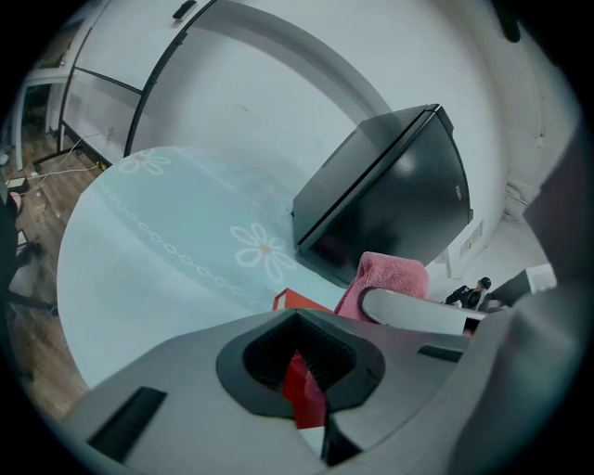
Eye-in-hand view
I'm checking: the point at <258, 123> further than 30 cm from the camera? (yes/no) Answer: yes
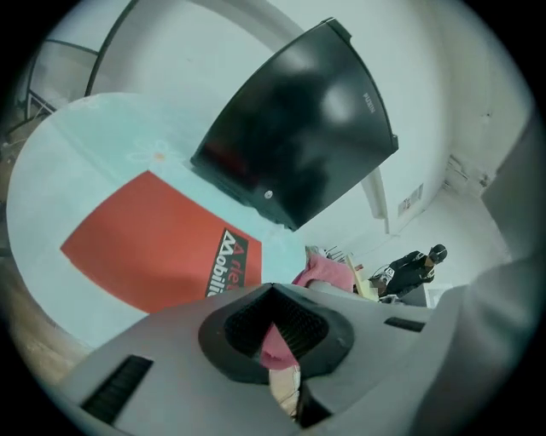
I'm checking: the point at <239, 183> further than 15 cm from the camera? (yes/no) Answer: yes
